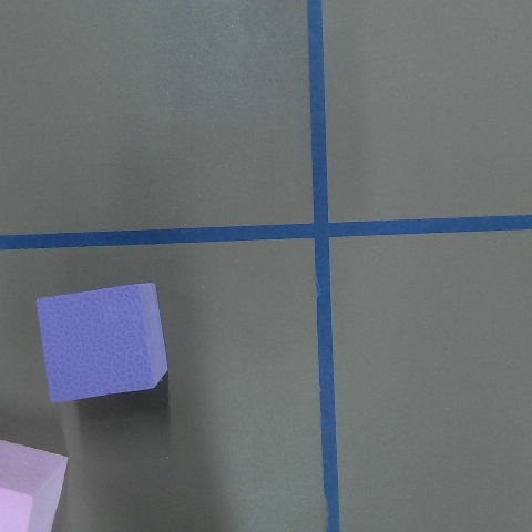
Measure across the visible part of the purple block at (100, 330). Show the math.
Actual size ≈ 5.9 cm
Edges: (95, 291), (110, 393)
Size in the image = √((110 - 95)² + (393 - 291)²) = 103 px
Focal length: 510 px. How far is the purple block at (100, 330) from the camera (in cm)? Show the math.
Depth = focal length × actual size / size in the image = 510 × 5.9 / 103 = 29.2 cm
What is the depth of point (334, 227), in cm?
34.9
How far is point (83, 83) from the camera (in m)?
0.352
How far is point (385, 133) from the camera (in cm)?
34.8
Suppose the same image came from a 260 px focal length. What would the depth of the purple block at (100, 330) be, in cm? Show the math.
Depth = focal length × actual size / size in the image = 260 × 5.9 / 103 = 14.9 cm
